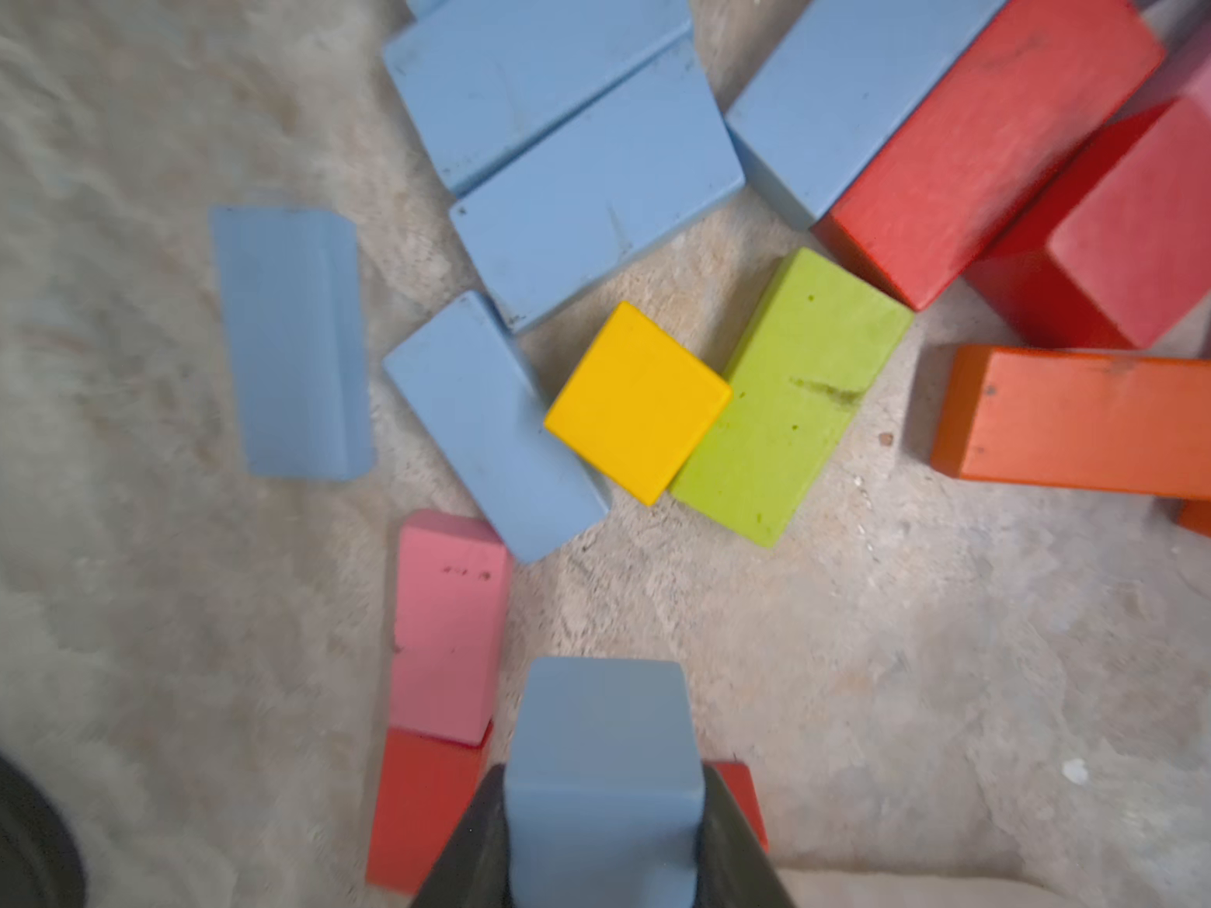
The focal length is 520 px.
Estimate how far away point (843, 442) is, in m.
0.134
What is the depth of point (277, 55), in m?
0.119
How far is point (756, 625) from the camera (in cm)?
14.8
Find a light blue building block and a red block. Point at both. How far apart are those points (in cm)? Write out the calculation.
Light blue building block: pixel (607, 768), depth ≈ 7.3 cm
Red block: pixel (1062, 60), depth ≈ 10.0 cm
Difference across the image ≈ 14.3 cm
Depth difference = 10.0 − 7.3 = 2.7 cm
Total distance = √(difference across the image² + depth difference²) = √(14.3² + 2.7²) = 14.6 cm
